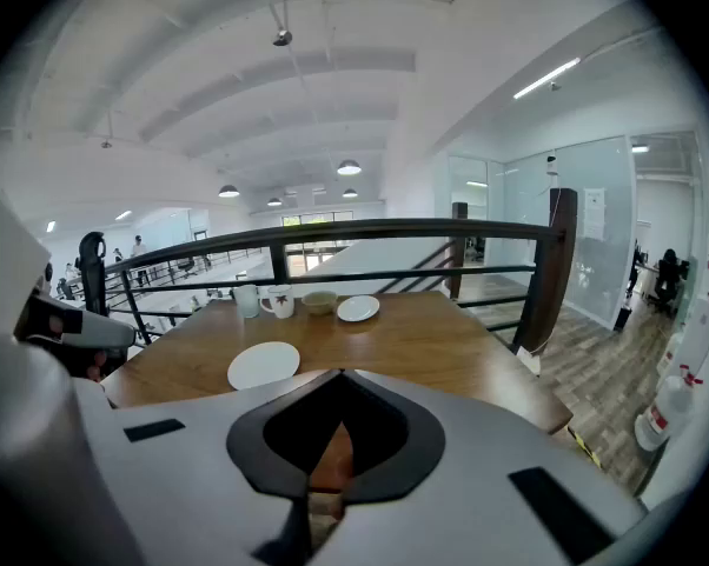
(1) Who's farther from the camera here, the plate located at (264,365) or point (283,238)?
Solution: point (283,238)
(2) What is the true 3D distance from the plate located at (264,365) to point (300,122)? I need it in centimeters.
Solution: 396.0 cm
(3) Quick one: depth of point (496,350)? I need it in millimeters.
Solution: 335 mm
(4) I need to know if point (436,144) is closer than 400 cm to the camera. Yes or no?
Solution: yes
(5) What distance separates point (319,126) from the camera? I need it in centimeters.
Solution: 275.1 cm
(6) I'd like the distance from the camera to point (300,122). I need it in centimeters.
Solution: 258.8 cm
